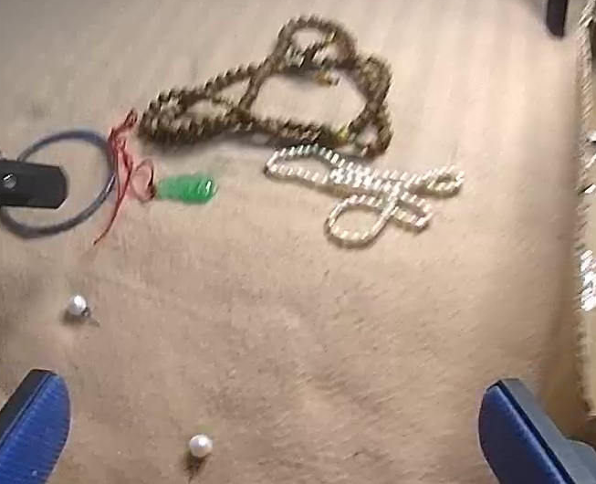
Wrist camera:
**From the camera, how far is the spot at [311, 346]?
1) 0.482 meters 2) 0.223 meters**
2

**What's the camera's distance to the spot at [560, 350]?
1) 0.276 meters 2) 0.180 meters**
2

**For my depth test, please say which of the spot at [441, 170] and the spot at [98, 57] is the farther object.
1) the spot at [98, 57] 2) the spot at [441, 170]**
1

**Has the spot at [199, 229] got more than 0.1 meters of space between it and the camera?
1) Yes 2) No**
1

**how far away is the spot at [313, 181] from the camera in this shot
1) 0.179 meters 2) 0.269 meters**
2

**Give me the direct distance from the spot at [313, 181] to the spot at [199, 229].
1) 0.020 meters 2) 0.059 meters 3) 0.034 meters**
2

